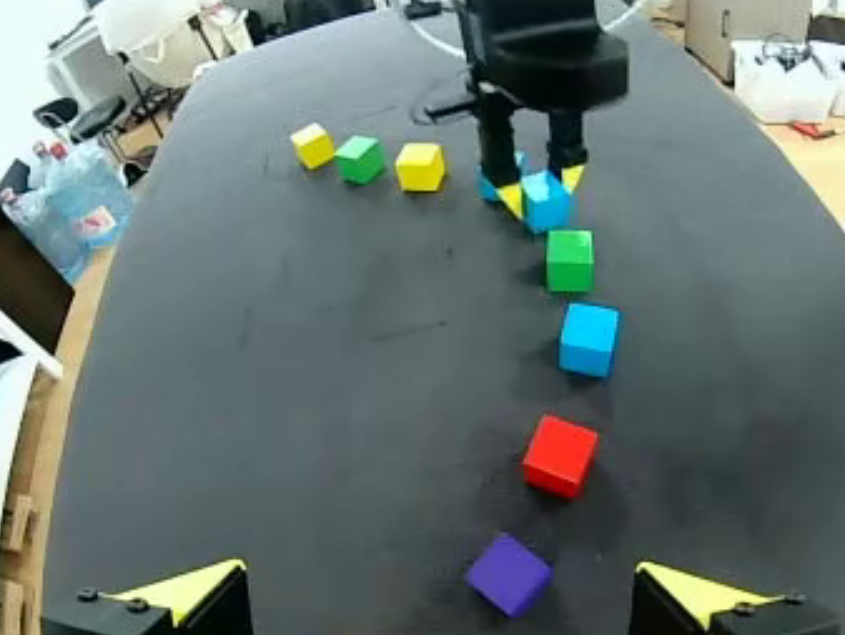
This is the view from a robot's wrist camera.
Determine whether the small red cube at (560, 448) is down or up from the purple cube at (505, 573) in the image.
A. down
B. up
Answer:
B.
In the wrist camera image, which vertical direction is the purple cube at (505, 573) from the green cube at (567, 242)? Choose down or up.
A. down
B. up
Answer:
A.
For the green cube at (567, 242) to end up horizontally centred in the image, which way sideways does it need to move?
A. left
B. right
Answer:
A.
For the purple cube at (505, 573) to reach the blue cube at (590, 330), which vertical direction in the image does it need to move?
A. up
B. down
Answer:
A.
Check this for me: is the small red cube at (560, 448) wider than 0.05m?
A. No
B. Yes
Answer:
A.
If we moved the small red cube at (560, 448) instead of the camera, which way sideways would it need to go to be horizontally centred in the photo?
A. right
B. left
Answer:
B.
If we moved the blue cube at (590, 330) instead of the camera, which way sideways would it need to go to be horizontally centred in the photo?
A. right
B. left
Answer:
B.
